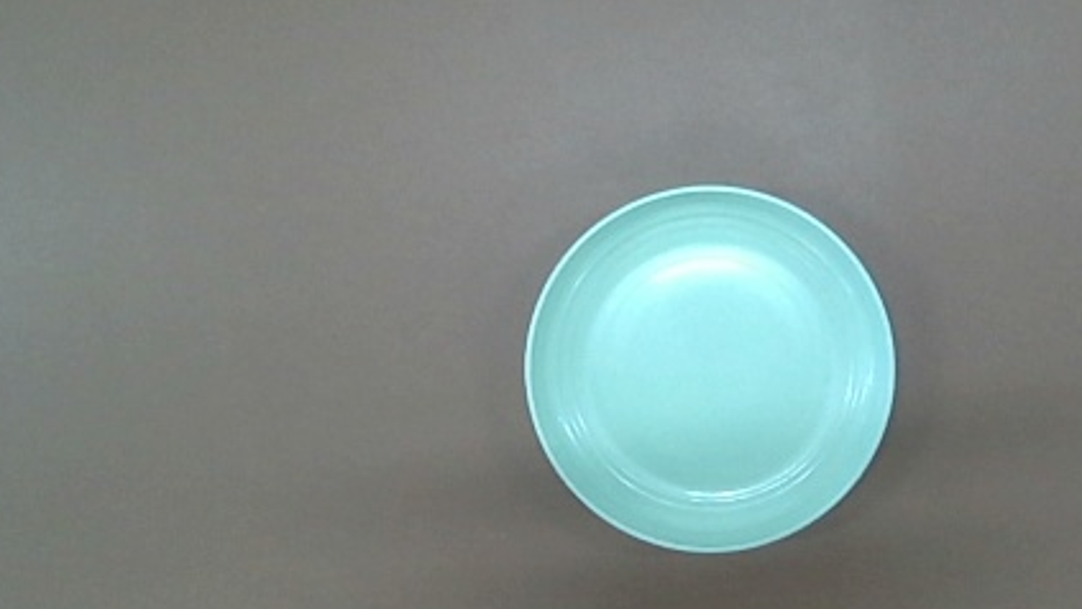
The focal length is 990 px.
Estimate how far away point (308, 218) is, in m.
0.561
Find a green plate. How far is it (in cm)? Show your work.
Position in the image: (712, 356)
Edges: (528, 369), (893, 369)
Size in the image = 893 - 528 = 365 px
Actual size: about 19.5 cm
Depth = focal length * actual size / size in the image = 990 * 19.5 / 365 = 52.9 cm
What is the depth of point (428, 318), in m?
0.562
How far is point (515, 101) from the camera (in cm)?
54.9
